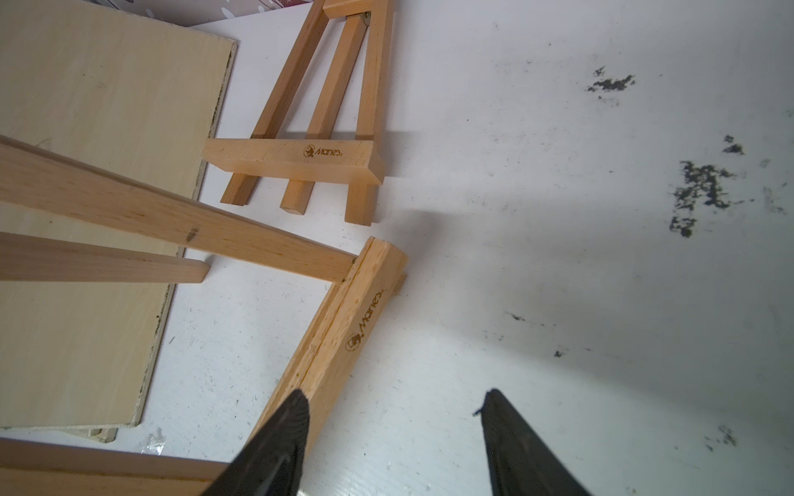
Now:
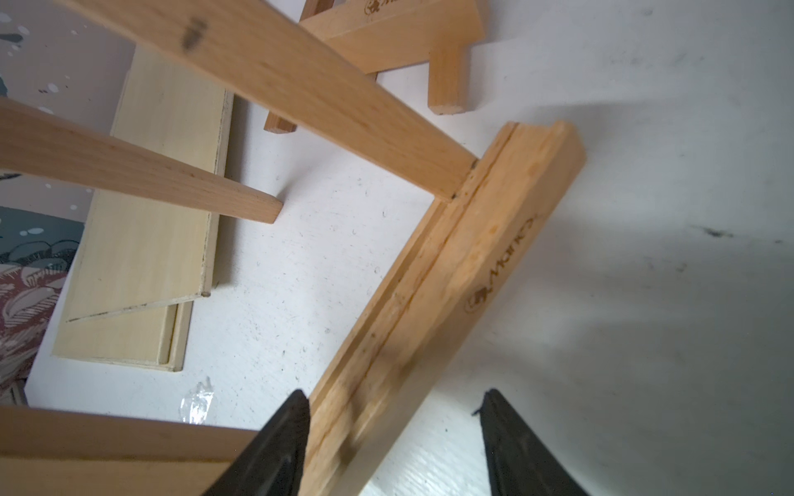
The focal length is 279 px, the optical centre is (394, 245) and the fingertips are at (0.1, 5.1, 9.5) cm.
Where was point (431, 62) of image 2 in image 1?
[348, 191]
